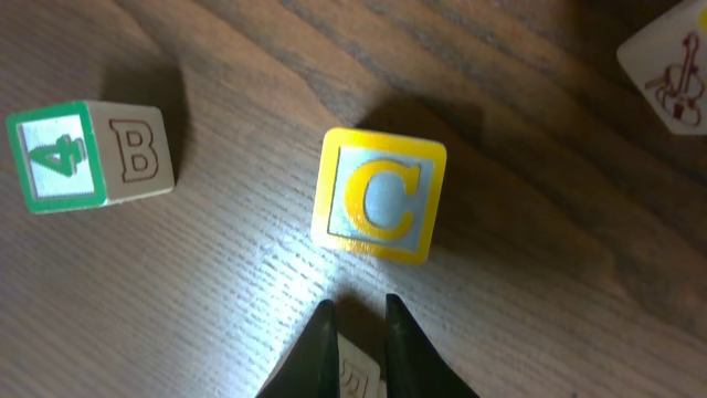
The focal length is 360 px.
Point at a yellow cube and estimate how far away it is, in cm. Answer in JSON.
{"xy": [381, 169], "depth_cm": 8.8}
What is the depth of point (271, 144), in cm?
12.1
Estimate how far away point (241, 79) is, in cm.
12.0
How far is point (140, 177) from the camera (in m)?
0.115
